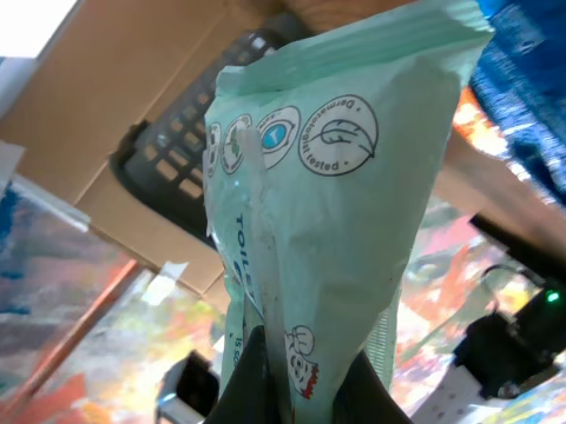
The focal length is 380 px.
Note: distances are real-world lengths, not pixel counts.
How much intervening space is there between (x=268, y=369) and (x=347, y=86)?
0.06 metres

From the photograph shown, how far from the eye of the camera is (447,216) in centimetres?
108.0

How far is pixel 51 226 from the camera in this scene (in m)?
0.91

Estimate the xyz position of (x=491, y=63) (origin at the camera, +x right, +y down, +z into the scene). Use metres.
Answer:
(0.061, -0.043, 0.109)

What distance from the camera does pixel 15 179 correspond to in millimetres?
853

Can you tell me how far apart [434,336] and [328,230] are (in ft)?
4.46

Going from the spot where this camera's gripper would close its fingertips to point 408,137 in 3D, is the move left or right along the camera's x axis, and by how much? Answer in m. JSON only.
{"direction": "right", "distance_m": 0.020}

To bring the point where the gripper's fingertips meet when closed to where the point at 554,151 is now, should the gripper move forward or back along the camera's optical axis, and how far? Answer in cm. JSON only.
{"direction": "forward", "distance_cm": 2.4}

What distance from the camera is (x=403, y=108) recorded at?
2.61 inches

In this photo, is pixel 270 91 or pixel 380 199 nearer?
pixel 380 199

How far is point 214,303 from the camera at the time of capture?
1079mm

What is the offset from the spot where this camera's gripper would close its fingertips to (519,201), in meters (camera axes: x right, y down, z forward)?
(0.240, -0.045, 0.288)

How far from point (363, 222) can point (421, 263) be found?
115.7cm

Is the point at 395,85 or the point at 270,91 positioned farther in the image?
the point at 270,91

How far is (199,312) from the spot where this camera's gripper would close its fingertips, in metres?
1.05

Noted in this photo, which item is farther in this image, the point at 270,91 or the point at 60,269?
the point at 60,269

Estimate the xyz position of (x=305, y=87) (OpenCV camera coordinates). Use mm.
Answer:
(5, -27, 84)

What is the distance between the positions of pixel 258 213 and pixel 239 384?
1.30 inches

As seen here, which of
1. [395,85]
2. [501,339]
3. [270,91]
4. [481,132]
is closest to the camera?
[395,85]

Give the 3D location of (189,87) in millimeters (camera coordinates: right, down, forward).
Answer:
(-121, -161, 497)

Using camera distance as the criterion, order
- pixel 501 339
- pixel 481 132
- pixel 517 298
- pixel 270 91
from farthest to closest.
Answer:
pixel 517 298 → pixel 501 339 → pixel 481 132 → pixel 270 91

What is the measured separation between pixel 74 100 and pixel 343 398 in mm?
911

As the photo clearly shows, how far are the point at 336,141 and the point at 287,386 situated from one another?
0.153ft

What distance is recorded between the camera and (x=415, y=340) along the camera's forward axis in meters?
1.26

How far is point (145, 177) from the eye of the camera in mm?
460

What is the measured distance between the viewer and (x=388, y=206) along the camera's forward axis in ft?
0.22

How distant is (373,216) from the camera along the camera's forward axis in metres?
0.07
